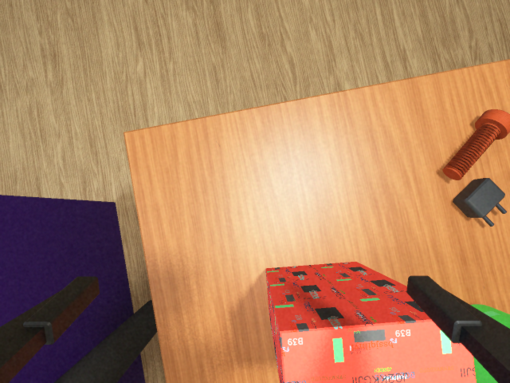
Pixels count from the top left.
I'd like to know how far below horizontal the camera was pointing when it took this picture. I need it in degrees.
roughly 86°
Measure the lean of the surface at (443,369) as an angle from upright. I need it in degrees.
roughly 90°
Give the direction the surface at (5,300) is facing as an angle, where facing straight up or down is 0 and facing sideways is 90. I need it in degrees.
roughly 90°
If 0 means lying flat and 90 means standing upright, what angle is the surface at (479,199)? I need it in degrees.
roughly 0°
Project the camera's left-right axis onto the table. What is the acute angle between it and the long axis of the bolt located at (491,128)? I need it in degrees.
roughly 48°
